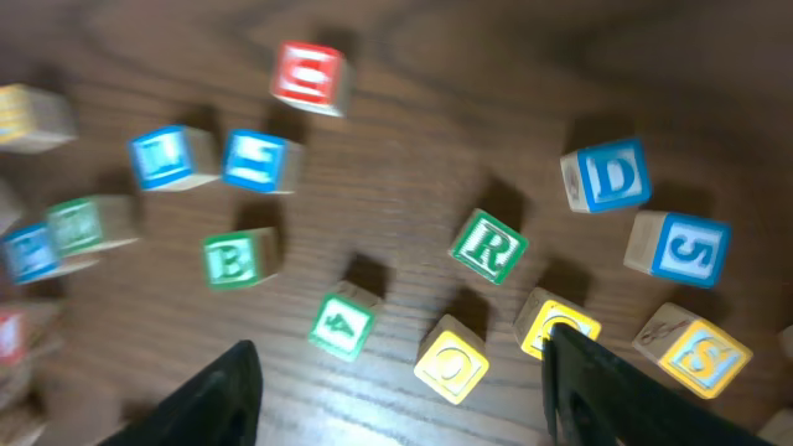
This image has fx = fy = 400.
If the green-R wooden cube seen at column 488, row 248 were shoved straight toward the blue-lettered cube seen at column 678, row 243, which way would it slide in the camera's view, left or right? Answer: Right
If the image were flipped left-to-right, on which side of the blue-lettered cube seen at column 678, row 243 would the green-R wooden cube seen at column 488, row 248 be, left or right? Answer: Right
